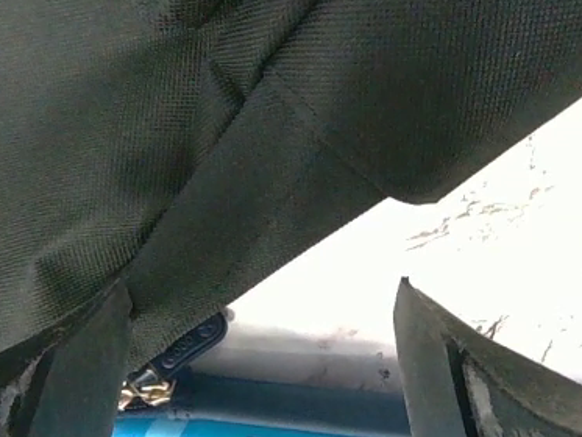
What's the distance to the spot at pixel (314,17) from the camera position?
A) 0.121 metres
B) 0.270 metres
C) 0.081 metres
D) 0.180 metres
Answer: A)
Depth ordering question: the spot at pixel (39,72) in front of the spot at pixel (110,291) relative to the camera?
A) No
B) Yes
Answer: A)
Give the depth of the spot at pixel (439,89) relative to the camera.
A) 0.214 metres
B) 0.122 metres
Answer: B)
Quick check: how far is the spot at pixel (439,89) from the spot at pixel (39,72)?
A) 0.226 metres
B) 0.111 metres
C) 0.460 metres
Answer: B)
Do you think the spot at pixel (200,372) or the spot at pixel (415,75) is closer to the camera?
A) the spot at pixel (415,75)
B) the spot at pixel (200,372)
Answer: A)
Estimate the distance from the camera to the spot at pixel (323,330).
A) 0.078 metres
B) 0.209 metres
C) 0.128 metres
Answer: B)
